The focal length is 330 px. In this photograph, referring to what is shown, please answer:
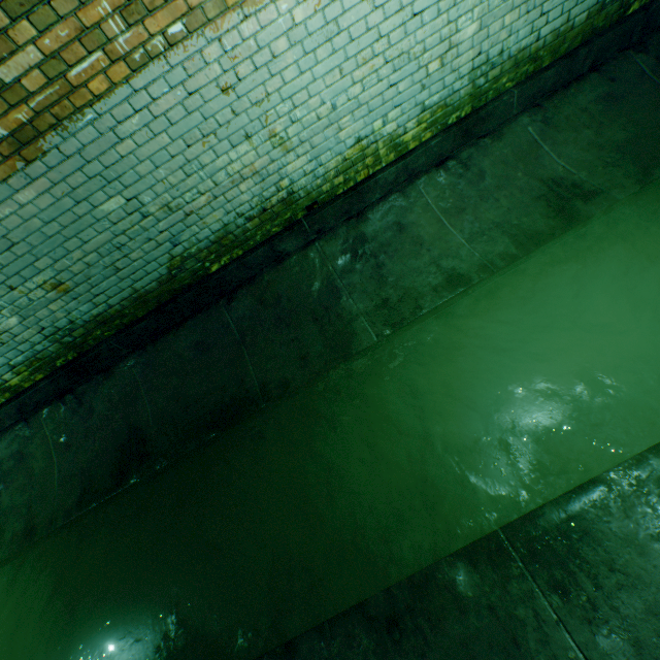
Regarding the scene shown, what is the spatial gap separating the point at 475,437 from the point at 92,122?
3.65 meters

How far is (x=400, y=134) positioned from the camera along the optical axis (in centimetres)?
333

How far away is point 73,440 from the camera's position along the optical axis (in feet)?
12.2

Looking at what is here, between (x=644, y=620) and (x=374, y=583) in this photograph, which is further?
(x=374, y=583)

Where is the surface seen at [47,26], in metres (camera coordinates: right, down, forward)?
(-1.70, -1.83, 1.99)

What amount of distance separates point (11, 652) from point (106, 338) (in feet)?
9.46

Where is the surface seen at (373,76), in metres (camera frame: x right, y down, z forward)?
(0.38, -2.20, 2.87)

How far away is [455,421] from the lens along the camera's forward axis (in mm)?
2592

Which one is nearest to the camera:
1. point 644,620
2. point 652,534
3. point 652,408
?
point 644,620

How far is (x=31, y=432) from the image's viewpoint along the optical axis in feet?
12.5

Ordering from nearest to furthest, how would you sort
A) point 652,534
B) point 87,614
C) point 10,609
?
1. point 652,534
2. point 87,614
3. point 10,609

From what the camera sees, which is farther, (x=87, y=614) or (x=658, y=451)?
(x=87, y=614)

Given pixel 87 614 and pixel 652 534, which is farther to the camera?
pixel 87 614

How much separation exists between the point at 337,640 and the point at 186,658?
4.10 feet

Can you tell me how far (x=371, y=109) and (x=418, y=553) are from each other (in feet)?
12.0

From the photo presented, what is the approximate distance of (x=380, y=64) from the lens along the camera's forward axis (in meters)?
2.82

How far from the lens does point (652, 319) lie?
2.46 m

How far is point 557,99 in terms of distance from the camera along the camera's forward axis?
344 cm

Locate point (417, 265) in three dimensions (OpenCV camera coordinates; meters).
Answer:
(0.88, -0.65, 3.34)

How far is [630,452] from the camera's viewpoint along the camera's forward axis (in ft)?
6.93

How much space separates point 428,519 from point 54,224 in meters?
3.74

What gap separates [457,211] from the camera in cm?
343

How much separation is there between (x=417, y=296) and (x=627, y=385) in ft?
5.49
